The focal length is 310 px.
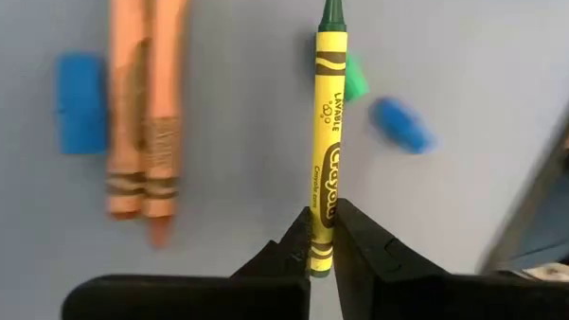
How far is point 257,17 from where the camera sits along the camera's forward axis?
0.095 metres

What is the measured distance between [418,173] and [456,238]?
0.064 metres

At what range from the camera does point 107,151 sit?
0.283ft

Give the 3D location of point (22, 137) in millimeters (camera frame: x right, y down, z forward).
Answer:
(-69, -6, 79)

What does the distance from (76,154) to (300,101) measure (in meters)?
0.072

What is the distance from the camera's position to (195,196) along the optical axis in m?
0.105

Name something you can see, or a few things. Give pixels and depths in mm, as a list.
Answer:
- yellow wrapper [327,129]: 85 mm

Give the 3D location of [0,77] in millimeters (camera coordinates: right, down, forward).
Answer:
(-70, -20, 73)

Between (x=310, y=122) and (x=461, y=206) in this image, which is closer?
(x=310, y=122)

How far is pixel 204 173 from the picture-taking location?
10.3 cm

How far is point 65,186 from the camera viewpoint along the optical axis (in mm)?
86

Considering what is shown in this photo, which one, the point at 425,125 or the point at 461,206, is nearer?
the point at 425,125

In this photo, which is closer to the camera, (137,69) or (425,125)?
(137,69)

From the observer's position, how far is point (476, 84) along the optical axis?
0.149m

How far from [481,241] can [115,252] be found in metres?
0.210

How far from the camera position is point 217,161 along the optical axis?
104 mm

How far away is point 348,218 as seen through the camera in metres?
0.086

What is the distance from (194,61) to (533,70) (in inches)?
7.00
